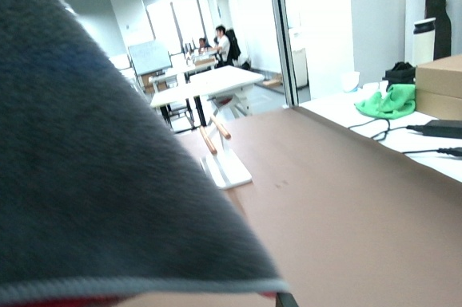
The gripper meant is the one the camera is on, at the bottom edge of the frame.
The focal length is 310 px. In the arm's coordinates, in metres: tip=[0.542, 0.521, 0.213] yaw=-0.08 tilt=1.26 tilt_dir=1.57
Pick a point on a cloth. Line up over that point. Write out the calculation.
Cloth: pixel (70, 154)
Where the gripper would land: (187, 298)
Gap right in the image ~ -0.018 m
Gap up in the image ~ -0.014 m, ignoring height (the point only appears above the landing spot because of the viewpoint)
Image right, in the arm's axes = (cos(yaw), sin(yaw)) = (cos(-0.08), sin(-0.08)) = (0.997, -0.080)
Image up, in the arm's axes = (-sin(yaw), cos(yaw)) = (0.080, 0.997)
Move = gap right * image right + gap up * image up = -0.018 * (0.997, -0.080) + (-0.014) * (0.080, 0.997) = (-0.019, -0.013) m
Goal = tip + move = (0.542, 0.521) + (-0.019, -0.013) = (0.523, 0.508) m
Distance to move = sqrt((-0.019)**2 + (-0.013)**2) = 0.023 m
Lined up before the move (within 0.02 m)? 0.023 >= 0.02, so no
